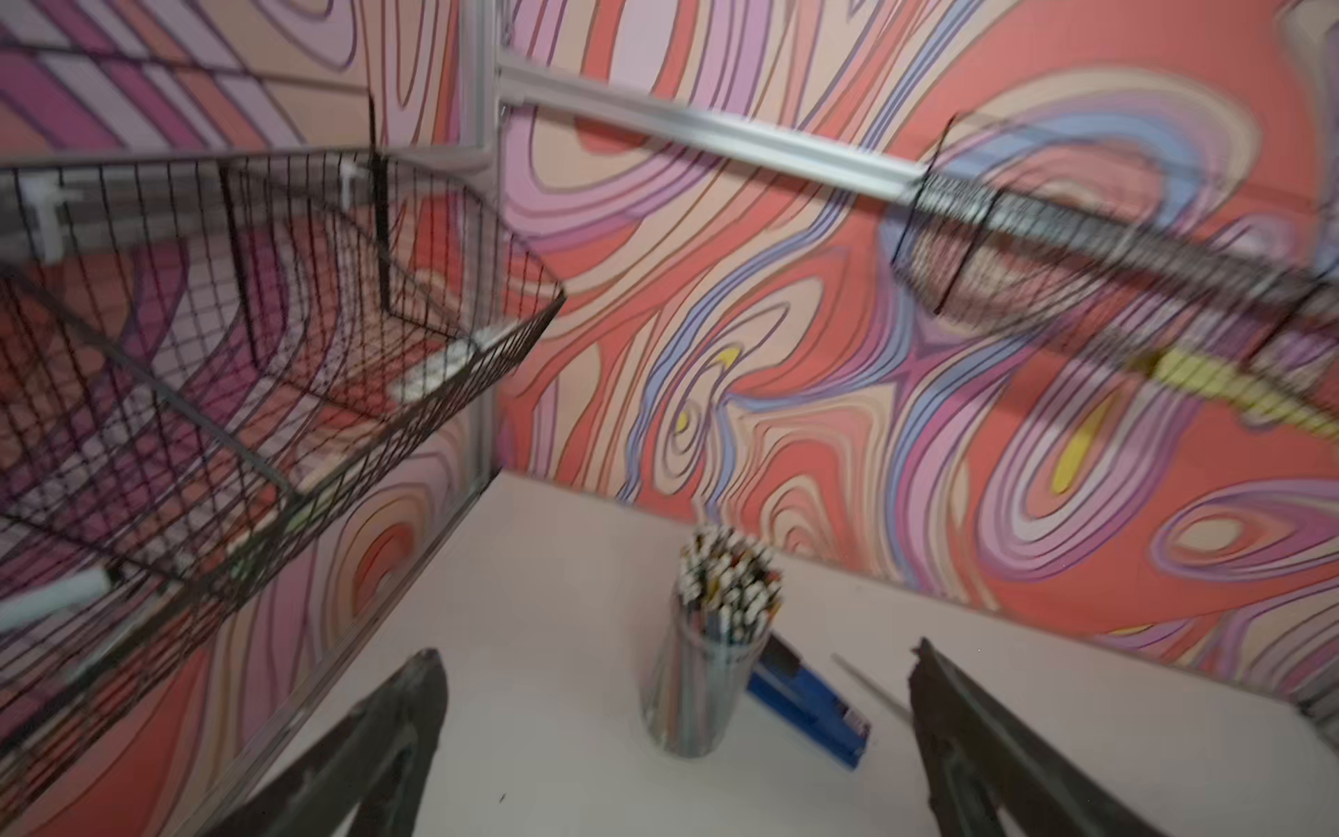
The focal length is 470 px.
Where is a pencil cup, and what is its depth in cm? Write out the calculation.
Position in the image: (704, 669)
Edges: (653, 668), (738, 699)
Size in the image = √((738 − 653)² + (699 − 668)²) = 90 px
True size ≈ 7.4 cm
Depth = focal length × true size / size in the image = 470 × 7.4 / 90 = 38.6 cm
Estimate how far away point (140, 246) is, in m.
0.219
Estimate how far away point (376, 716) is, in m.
0.078
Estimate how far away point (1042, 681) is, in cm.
57.2
